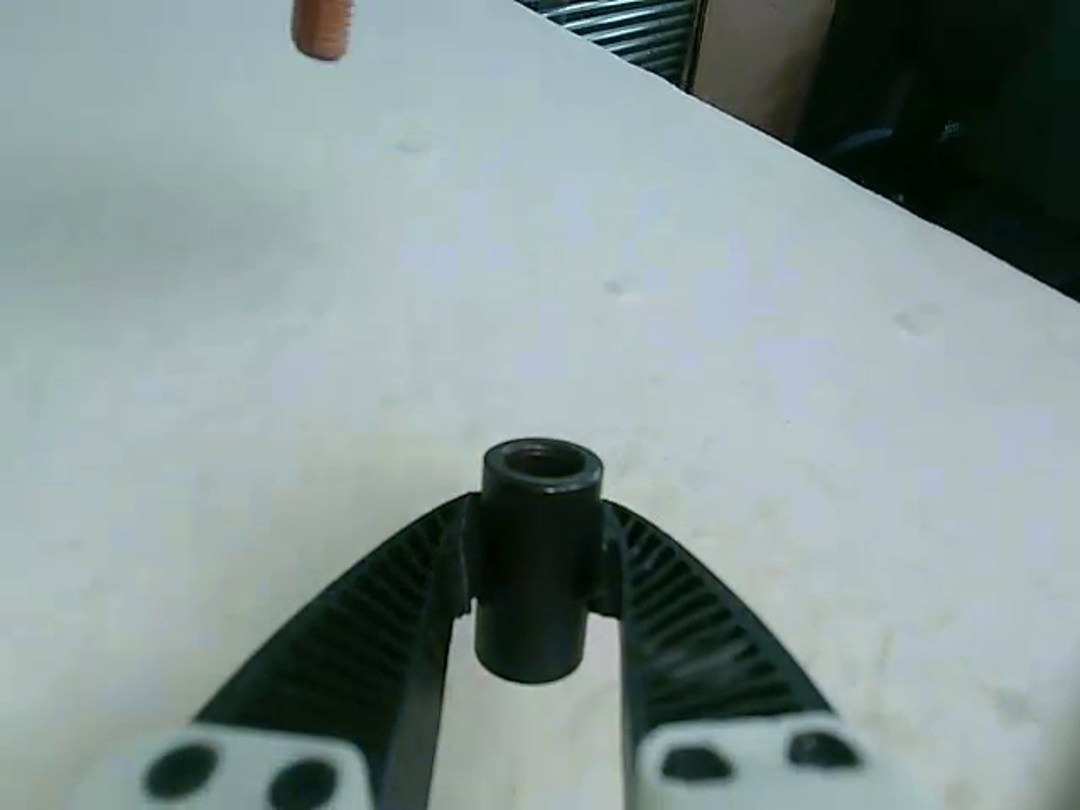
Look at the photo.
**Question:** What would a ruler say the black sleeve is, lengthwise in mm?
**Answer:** around 43 millimetres

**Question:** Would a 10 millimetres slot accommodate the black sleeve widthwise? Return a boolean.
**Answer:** false

